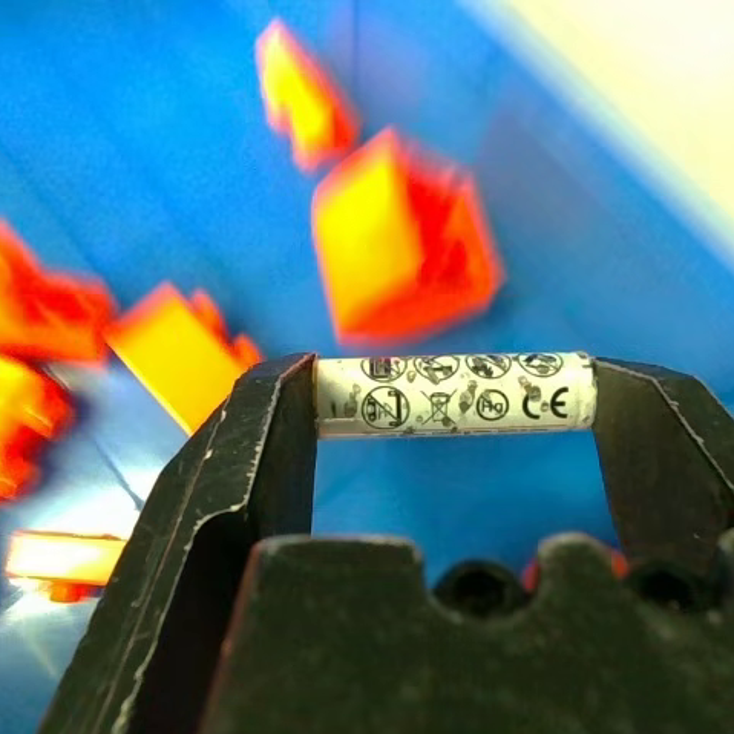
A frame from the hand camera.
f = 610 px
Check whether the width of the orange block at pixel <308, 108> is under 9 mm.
no
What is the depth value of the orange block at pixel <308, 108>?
The distance from the camera to the orange block at pixel <308, 108> is 168 mm.
